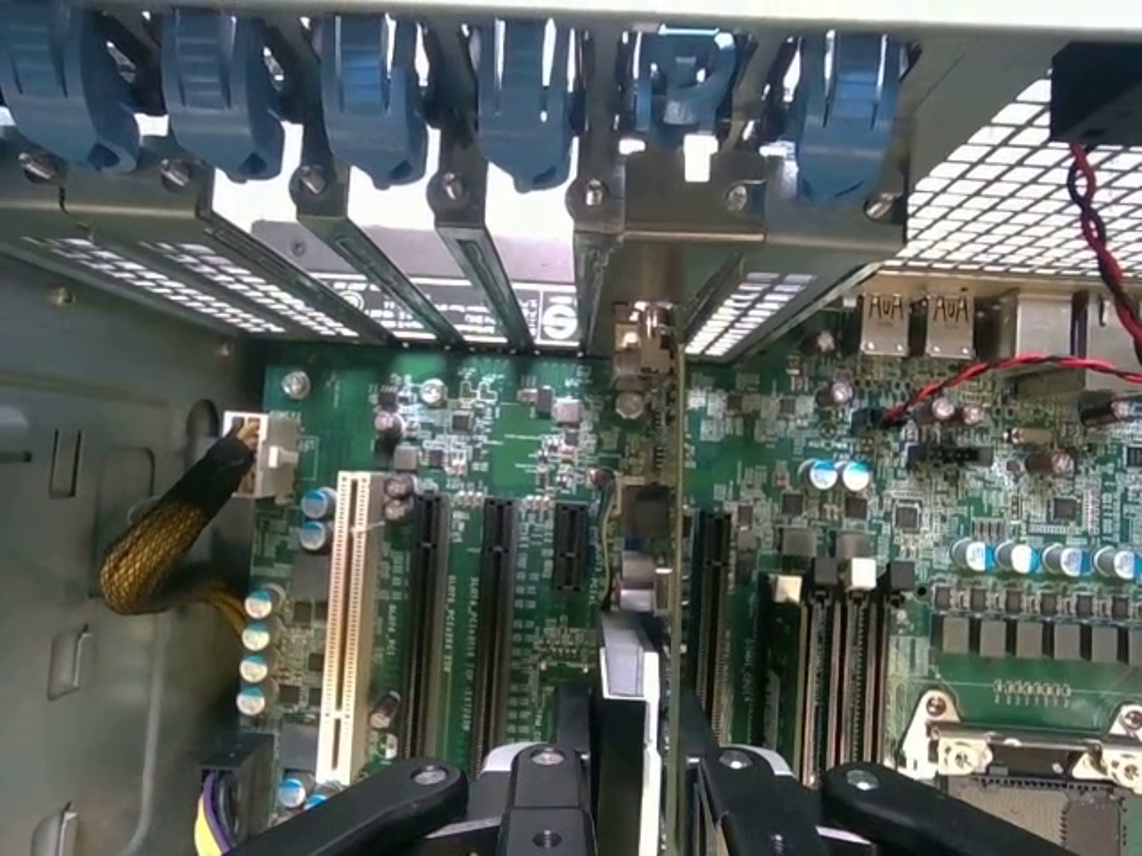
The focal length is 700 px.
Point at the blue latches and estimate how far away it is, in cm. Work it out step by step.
Location: (520, 91)
Edges: (479, 105), (570, 105)
Span in pixels = 570 - 479 = 91 px
Real span: about 1.2 cm
Depth = focal length * real span / span in pixels = 700 * 1.2 / 91 = 9.2 cm
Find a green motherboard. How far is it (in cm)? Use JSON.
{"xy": [448, 448], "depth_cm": 20.9}
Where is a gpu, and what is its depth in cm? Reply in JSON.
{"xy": [659, 464], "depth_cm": 20.6}
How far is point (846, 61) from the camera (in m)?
0.084
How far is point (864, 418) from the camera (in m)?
0.206
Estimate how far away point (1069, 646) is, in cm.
19.6
